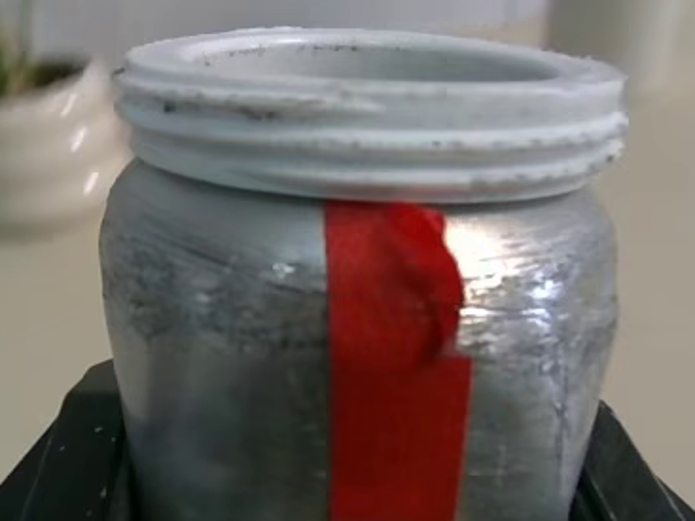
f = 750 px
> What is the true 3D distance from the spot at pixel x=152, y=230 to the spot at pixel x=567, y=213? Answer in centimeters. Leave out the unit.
3.4
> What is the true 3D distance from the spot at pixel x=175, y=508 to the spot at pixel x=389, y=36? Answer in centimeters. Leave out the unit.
5.4
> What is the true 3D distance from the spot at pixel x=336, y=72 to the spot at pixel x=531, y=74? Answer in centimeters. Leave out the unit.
2.1
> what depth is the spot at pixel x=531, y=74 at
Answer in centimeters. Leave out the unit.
7.7
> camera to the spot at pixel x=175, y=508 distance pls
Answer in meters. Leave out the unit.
0.062
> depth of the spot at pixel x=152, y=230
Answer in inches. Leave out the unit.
2.4
